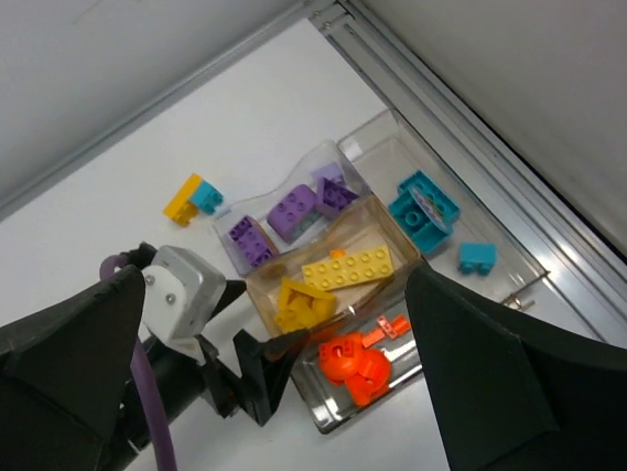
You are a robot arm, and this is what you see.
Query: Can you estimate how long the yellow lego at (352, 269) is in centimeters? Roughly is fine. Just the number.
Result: 9
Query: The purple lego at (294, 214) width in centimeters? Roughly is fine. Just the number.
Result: 6
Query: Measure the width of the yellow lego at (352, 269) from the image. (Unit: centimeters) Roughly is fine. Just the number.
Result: 3
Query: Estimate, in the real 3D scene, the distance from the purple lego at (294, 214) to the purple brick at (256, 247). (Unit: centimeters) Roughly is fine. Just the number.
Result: 6
